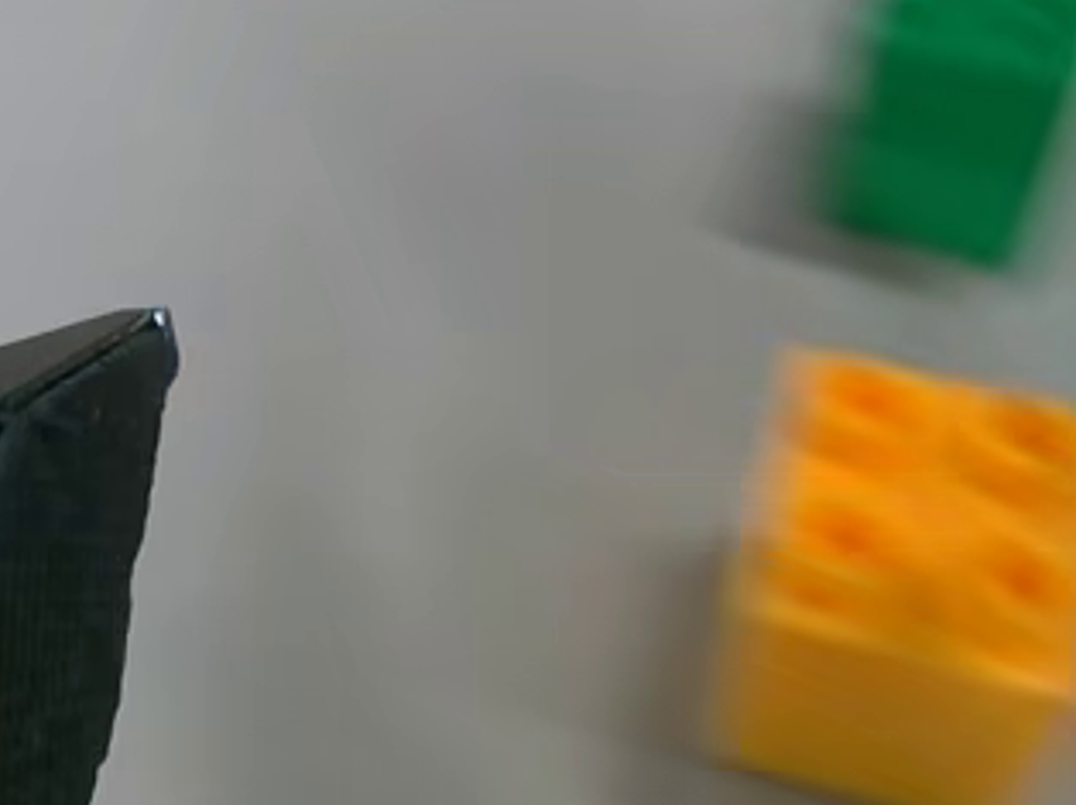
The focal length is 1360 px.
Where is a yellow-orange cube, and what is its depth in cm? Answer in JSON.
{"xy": [920, 577], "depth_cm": 12.1}
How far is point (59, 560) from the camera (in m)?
0.08
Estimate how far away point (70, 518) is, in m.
0.08
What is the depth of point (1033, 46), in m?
0.17
